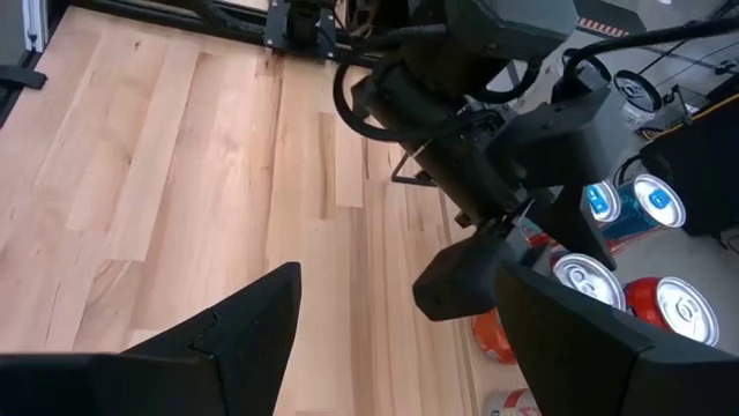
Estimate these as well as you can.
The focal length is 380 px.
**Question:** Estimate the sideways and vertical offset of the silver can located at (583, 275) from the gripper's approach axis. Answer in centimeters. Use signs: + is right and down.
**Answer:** (14.6, 8.3)

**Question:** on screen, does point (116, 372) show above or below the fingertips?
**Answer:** Below.

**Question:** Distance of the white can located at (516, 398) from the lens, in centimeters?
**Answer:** 29.4

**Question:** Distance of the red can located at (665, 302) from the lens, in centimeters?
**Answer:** 28.4

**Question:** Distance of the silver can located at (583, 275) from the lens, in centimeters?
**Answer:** 26.8

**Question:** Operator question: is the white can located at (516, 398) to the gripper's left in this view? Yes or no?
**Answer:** No.

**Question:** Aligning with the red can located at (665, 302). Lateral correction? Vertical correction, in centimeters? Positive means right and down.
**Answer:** (21.9, 11.0)

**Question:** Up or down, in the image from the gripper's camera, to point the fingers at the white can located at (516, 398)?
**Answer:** down

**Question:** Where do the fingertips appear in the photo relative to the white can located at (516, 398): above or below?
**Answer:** Above.

